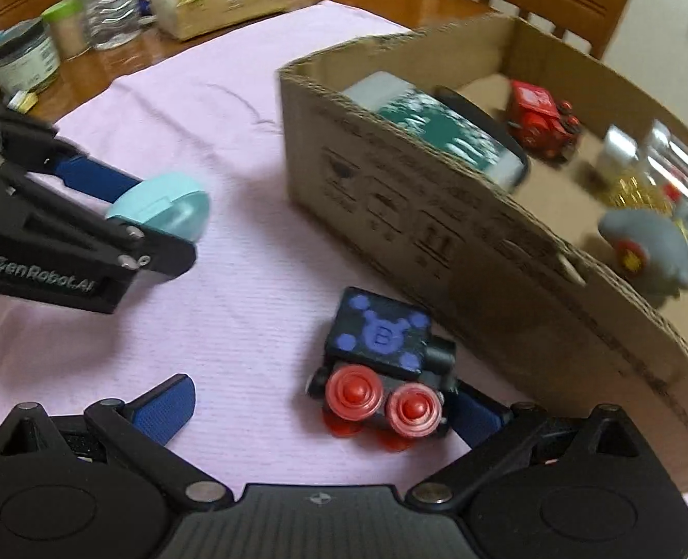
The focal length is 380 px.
(1) Say how much deeper the point at (298, 198) sits than the point at (356, 49).
A. 0.050 m
B. 0.020 m
C. 0.032 m
D. 0.013 m
Solution: C
(2) Find the depth of the point at (342, 218).
A. 0.114 m
B. 0.259 m
C. 0.392 m
D. 0.172 m
Solution: D
(3) Range to the point at (337, 436)?
A. 0.087 m
B. 0.140 m
C. 0.224 m
Solution: B
(4) The point at (430, 452) and the point at (119, 159): how much farther off is the second one?
A. 0.018 m
B. 0.037 m
C. 0.157 m
D. 0.076 m
Solution: D
(5) I'm wondering how far the point at (430, 452) is from the point at (298, 198).
A. 0.086 m
B. 0.133 m
Solution: B
(6) From where this photo was taken, how far away is the point at (241, 16)?
A. 0.620 m
B. 0.178 m
C. 0.332 m
Solution: C
(7) What is the direct line distance between the point at (342, 218) and the point at (337, 436)?
A. 0.182 m
B. 0.025 m
C. 0.048 m
D. 0.094 m
Solution: D
